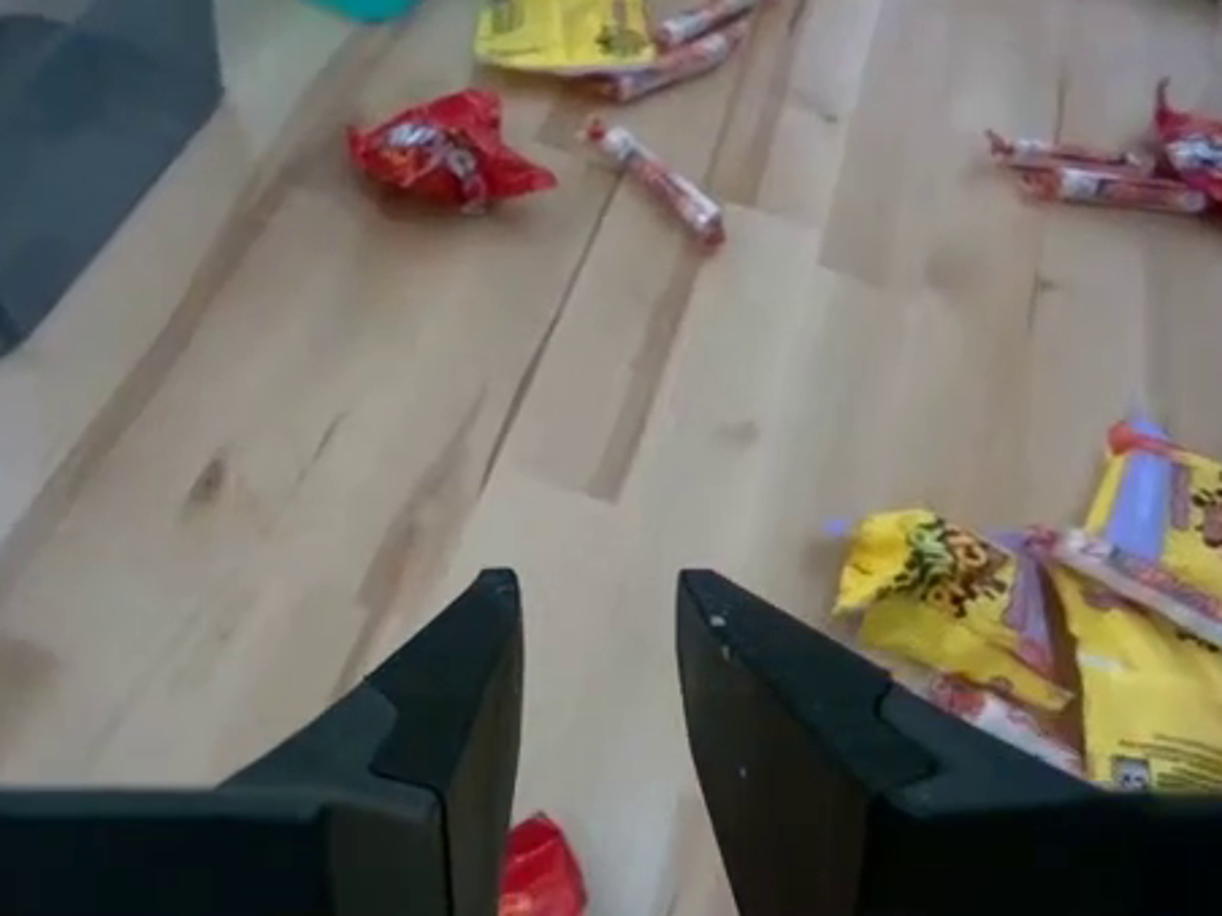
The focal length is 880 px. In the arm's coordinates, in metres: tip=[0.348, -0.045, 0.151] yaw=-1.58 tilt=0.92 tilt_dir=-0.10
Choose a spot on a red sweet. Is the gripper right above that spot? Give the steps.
Red sweet: pixel (540, 873)
Where the gripper would land: (498, 827)
Error right in the image ≈ 0.010 m
Error up in the image ≈ -0.014 m
Image right, in the arm's axes = (cos(yaw), sin(yaw)) = (cos(-1.58), sin(-1.58)) = (-0.009, -1.000)
Image up, in the arm's axes = (-sin(yaw), cos(yaw)) = (1.000, -0.009)
Move = error right × image right + error up × image up = 0.010 × (-0.009, -1.000) + (-0.014) × (1.000, -0.009) = (-0.014, -0.010) m
Goal = tip + move = (0.348, -0.045) + (-0.014, -0.010) = (0.334, -0.055) m
Distance to move = √((-0.014)² + (-0.010)²) = 0.017 m
Lined up (within 0.02 m)? 0.017 < 0.02, so yes
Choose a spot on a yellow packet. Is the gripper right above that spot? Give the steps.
Yellow packet: pixel (567, 25)
Where the gripper would land: (498, 827)
Error right in the image ≈ 0.026 m
Error up in the image ≈ 0.338 m
Image right, in the arm's axes = (cos(yaw), sin(yaw)) = (cos(-1.58), sin(-1.58)) = (-0.009, -1.000)
Image up, in the arm's axes = (-sin(yaw), cos(yaw)) = (1.000, -0.009)
Move = error right × image right + error up × image up = 0.026 × (-0.009, -1.000) + 0.338 × (1.000, -0.009) = (0.338, -0.029) m
Goal = tip + move = (0.348, -0.045) + (0.338, -0.029) = (0.686, -0.074) m
Distance to move = √(0.338² + (-0.029)²) = 0.339 m
Lined up (within 0.02 m)? 0.339 ≥ 0.02, so no
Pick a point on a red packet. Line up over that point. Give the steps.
Red packet: pixel (440, 153)
Where the gripper would land: (498, 827)
Error right in the image ≈ -0.028 m
Error up in the image ≈ 0.236 m
Image right, in the arm's axes = (cos(yaw), sin(yaw)) = (cos(-1.58), sin(-1.58)) = (-0.009, -1.000)
Image up, in the arm's axes = (-sin(yaw), cos(yaw)) = (1.000, -0.009)
Move = error right × image right + error up × image up = -0.028 × (-0.009, -1.000) + 0.236 × (1.000, -0.009) = (0.236, 0.026) m
Goal = tip + move = (0.348, -0.045) + (0.236, 0.026) = (0.584, -0.019) m
Distance to move = √(0.236² + 0.026²) = 0.237 m
Lined up before moving (within 0.02 m)? 0.237 ≥ 0.02, so no
